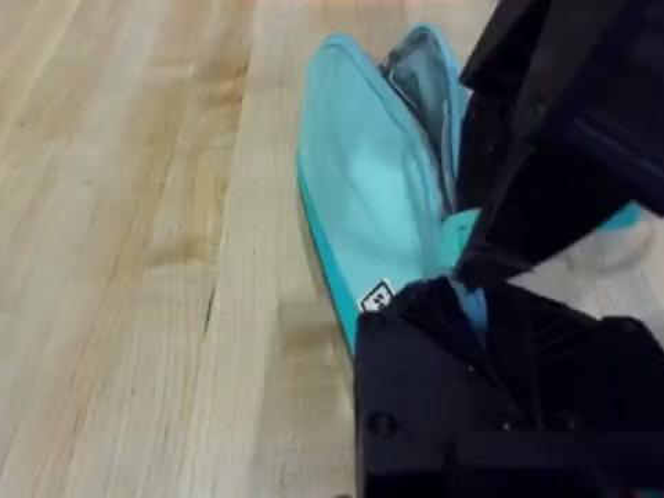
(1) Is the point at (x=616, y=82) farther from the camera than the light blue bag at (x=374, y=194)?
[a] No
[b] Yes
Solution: a
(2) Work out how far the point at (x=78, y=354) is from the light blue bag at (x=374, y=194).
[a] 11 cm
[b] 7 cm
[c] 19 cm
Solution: c
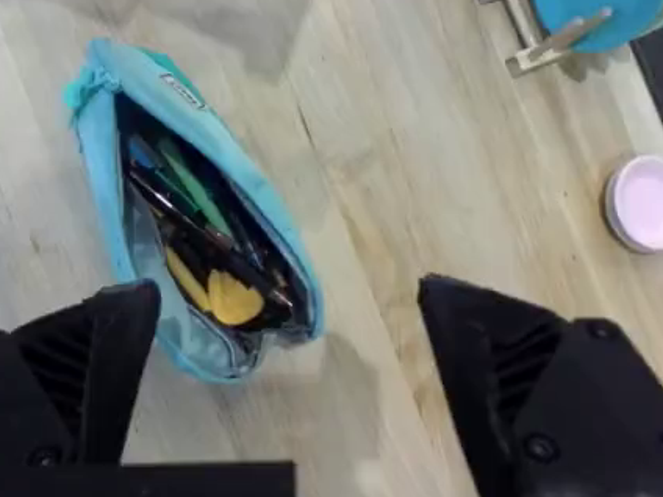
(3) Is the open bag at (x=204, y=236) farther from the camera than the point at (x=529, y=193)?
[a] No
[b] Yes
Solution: a
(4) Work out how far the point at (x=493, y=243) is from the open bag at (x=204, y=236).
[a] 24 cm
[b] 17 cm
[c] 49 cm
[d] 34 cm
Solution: a
